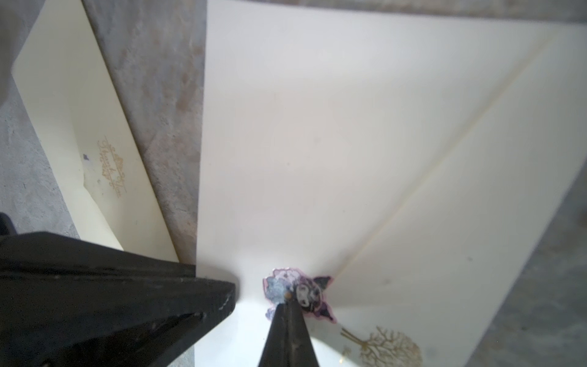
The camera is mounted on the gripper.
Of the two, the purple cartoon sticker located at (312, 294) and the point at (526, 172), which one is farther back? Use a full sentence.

Between the purple cartoon sticker located at (312, 294) and the point at (526, 172), the one lying at greater depth is the purple cartoon sticker located at (312, 294).

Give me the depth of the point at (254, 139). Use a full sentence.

The depth of the point at (254, 139) is 85 mm.

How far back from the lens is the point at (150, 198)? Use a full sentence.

From the lens, the point at (150, 198) is about 125 mm away.

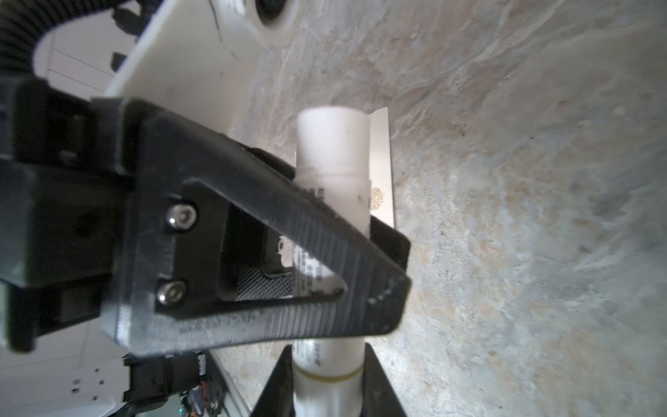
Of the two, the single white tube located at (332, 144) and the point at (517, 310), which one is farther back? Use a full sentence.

Between the single white tube located at (332, 144) and the point at (517, 310), the one lying at greater depth is the point at (517, 310).

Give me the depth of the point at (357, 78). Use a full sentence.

The depth of the point at (357, 78) is 315 mm.

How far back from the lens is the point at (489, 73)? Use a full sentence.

From the lens, the point at (489, 73) is about 211 mm away.

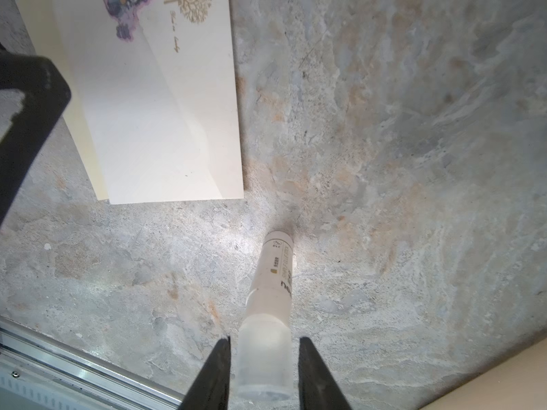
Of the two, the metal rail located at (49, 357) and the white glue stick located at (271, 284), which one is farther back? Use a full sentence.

Between the metal rail located at (49, 357) and the white glue stick located at (271, 284), the one lying at greater depth is the metal rail.

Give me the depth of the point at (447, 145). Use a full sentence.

The depth of the point at (447, 145) is 160 mm.

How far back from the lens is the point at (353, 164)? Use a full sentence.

From the lens, the point at (353, 164) is about 169 mm away.

